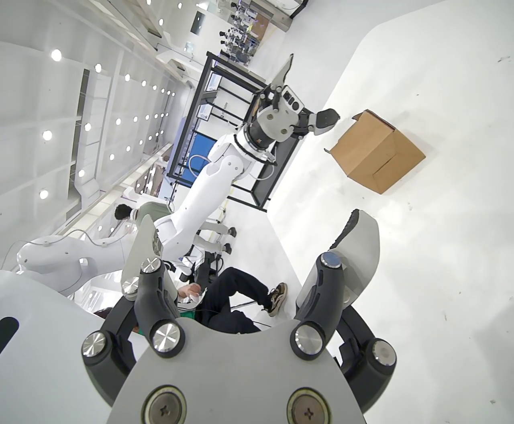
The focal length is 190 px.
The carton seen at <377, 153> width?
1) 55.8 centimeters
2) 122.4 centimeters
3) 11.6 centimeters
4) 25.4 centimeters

3

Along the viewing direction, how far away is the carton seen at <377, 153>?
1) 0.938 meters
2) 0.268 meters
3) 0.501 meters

2

